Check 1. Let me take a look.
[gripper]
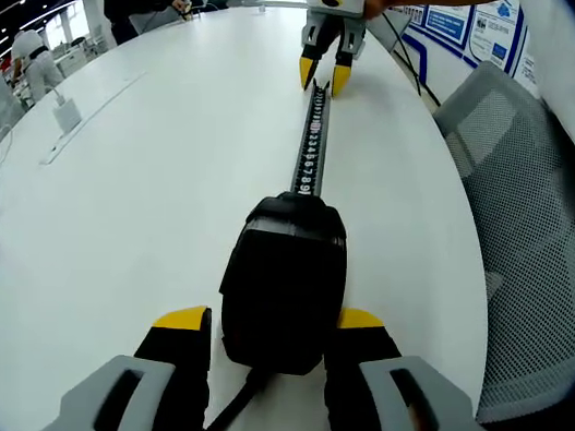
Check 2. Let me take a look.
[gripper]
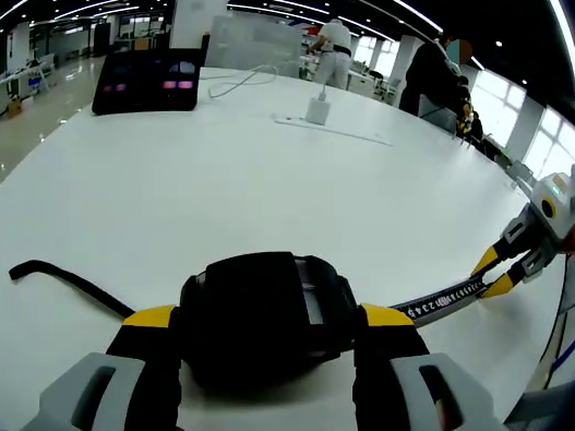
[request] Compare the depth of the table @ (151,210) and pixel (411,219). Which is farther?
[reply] pixel (411,219)
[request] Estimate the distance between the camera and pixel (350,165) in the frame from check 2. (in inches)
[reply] 14.1 inches
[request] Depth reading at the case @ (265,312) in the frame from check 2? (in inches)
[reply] 2.9 inches
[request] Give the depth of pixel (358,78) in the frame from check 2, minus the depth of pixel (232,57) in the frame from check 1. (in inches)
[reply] 89.3 inches
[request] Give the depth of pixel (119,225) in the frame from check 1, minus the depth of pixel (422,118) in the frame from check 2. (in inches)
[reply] -38.3 inches
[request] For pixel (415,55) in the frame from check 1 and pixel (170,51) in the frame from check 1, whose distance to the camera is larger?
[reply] pixel (415,55) in the frame from check 1
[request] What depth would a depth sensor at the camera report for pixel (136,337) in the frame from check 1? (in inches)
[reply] 4.7 inches
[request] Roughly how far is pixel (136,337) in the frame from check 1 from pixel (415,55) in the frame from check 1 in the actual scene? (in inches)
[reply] 151.9 inches
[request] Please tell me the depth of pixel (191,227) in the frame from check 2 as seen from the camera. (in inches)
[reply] 7.6 inches
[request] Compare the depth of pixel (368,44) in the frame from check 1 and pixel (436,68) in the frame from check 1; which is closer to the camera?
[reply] pixel (368,44) in the frame from check 1
